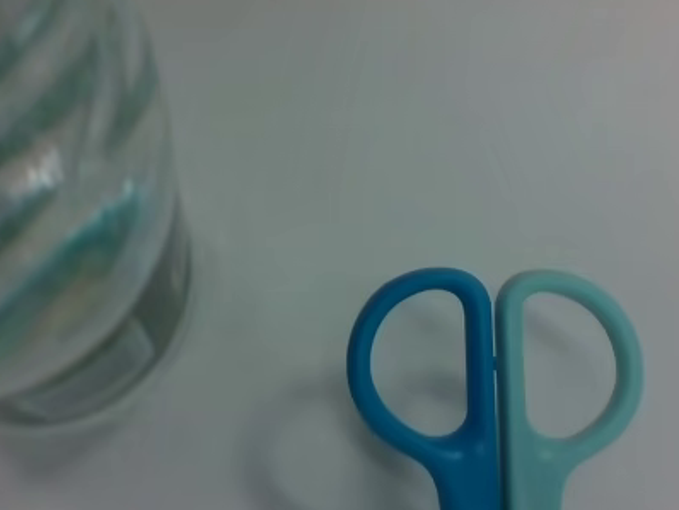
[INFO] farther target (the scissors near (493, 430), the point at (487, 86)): the point at (487, 86)
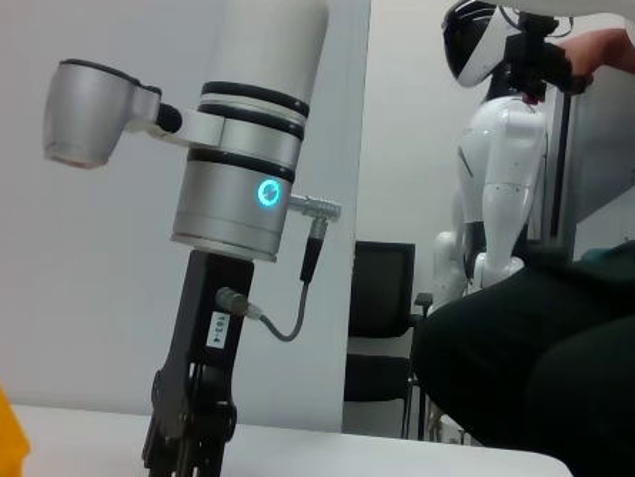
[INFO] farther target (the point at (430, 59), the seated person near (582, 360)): the point at (430, 59)
